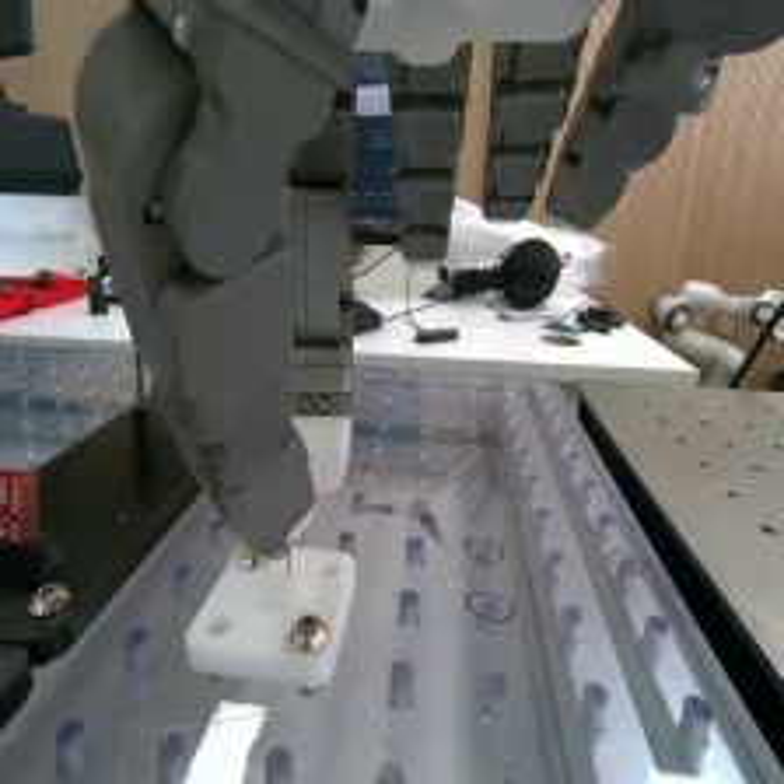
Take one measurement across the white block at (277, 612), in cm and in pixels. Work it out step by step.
Real size ≈ 4.0 cm
Edge pixels: (206, 601), (344, 623)
Size in the image = √((344 - 206)² + (623 - 601)²) = 140 px
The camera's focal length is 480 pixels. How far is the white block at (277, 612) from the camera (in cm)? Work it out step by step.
Depth = focal length × real size / size in the image = 480 × 4.0 / 140 = 13.7 cm
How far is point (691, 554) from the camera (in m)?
0.177
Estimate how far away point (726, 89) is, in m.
2.252
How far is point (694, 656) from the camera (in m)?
0.134
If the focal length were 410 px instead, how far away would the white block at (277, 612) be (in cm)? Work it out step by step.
Depth = focal length × real size / size in the image = 410 × 4.0 / 140 = 11.7 cm
